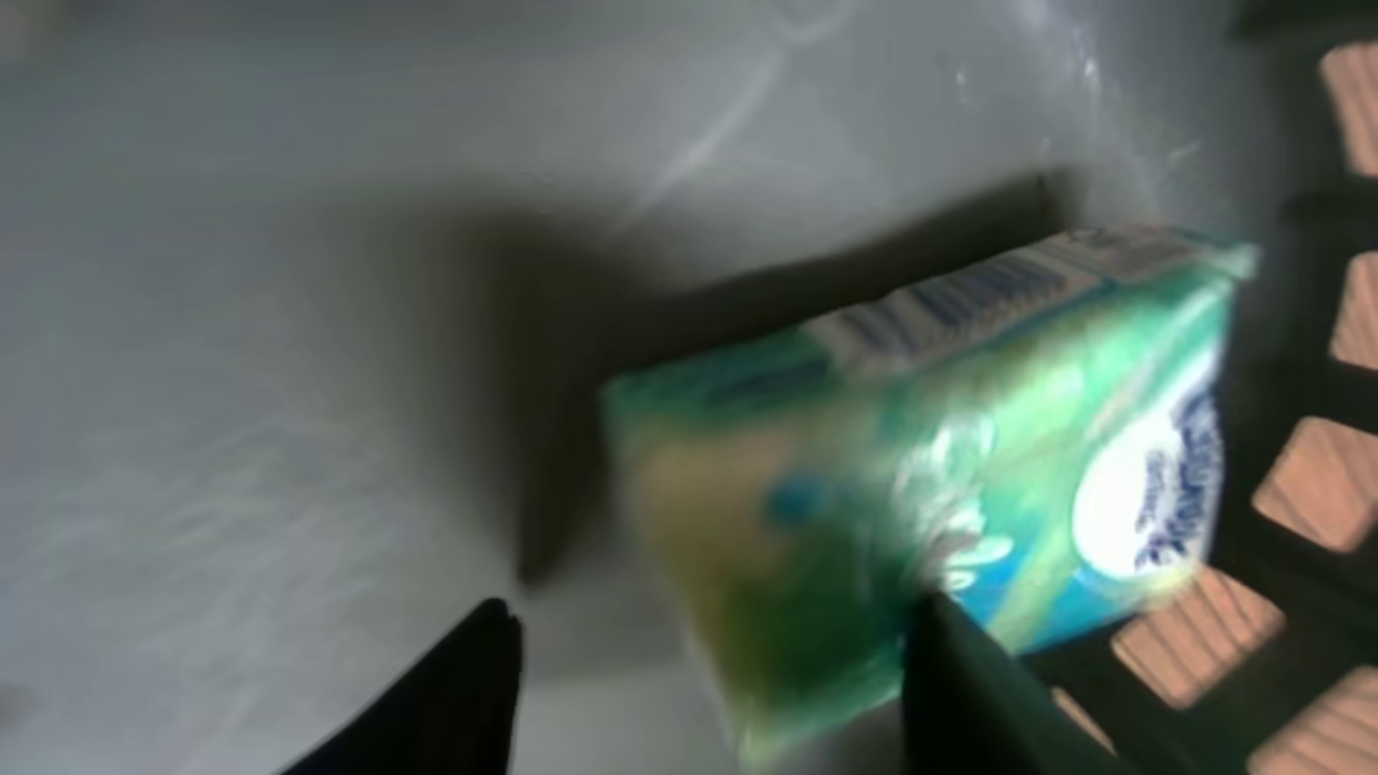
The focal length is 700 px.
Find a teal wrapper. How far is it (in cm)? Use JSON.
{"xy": [954, 440], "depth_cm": 7.2}
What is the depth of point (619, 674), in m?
0.114
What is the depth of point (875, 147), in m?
0.090
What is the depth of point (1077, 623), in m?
0.091
